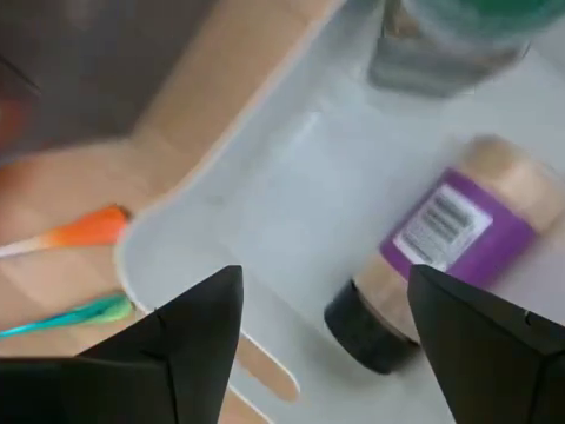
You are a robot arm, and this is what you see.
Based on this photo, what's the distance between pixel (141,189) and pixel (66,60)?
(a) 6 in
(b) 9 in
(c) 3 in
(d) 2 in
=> c
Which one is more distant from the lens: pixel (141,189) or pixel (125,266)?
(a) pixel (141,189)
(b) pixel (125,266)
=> a
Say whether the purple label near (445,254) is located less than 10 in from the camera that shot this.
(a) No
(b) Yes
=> b
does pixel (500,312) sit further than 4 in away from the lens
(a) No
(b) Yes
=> a
